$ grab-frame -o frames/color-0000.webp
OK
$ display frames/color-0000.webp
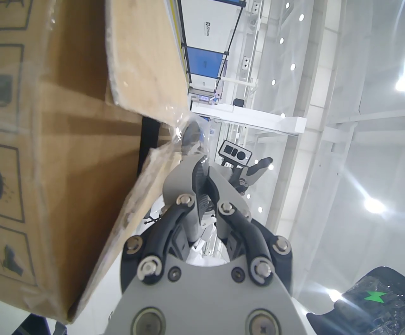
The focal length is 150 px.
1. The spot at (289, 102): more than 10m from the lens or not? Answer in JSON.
{"estimate": false}
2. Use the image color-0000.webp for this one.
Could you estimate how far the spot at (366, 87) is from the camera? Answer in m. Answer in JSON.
{"estimate_m": 5.03}
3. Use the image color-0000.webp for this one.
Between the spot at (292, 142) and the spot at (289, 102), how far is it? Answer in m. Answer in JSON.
{"estimate_m": 1.99}
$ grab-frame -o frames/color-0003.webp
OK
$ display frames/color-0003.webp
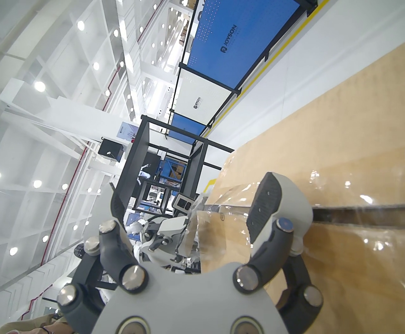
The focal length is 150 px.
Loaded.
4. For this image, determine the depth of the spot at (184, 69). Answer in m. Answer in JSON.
{"estimate_m": 2.27}
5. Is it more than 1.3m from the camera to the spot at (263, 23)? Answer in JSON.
{"estimate": true}
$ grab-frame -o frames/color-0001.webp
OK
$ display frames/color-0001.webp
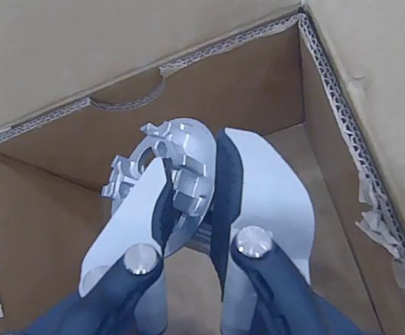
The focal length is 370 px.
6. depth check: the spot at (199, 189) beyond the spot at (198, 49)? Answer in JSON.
{"estimate": false}
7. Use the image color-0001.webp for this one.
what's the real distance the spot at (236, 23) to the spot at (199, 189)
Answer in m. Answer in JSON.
{"estimate_m": 0.13}
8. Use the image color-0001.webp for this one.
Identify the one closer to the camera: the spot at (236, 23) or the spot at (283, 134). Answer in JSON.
{"estimate": "spot at (236, 23)"}
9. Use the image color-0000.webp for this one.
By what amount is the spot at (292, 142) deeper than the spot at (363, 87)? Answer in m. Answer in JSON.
{"estimate_m": 2.69}
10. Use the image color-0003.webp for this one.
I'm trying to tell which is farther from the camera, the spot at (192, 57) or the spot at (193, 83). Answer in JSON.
{"estimate": "spot at (193, 83)"}
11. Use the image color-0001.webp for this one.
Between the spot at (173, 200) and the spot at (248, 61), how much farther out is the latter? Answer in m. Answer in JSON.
{"estimate_m": 0.11}
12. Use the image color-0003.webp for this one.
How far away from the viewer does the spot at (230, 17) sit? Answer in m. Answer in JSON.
{"estimate_m": 1.67}
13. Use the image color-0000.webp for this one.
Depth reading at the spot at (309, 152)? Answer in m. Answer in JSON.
{"estimate_m": 7.16}
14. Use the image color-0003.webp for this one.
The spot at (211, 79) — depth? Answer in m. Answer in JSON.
{"estimate_m": 2.44}
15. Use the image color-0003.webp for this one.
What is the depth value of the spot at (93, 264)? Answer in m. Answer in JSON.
{"estimate_m": 0.07}
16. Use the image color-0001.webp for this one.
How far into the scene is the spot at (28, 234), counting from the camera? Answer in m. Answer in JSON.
{"estimate_m": 0.27}
